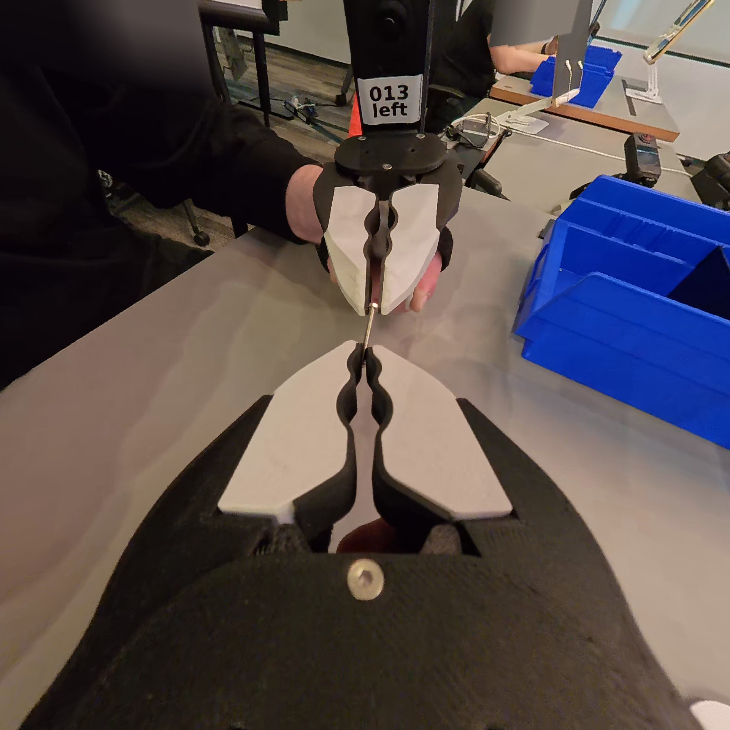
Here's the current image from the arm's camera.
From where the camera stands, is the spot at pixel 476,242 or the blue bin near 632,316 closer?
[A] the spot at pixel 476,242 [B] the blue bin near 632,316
[B]
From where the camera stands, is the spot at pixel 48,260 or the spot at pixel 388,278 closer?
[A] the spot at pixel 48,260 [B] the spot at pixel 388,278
[B]
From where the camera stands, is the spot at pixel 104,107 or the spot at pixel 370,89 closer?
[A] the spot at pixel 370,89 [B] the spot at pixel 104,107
[A]
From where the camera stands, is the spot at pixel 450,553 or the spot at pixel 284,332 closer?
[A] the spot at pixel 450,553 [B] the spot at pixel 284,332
[A]
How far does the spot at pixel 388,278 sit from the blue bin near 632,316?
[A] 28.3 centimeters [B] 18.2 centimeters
[B]
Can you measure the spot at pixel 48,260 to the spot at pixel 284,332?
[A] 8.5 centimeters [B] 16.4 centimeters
[B]
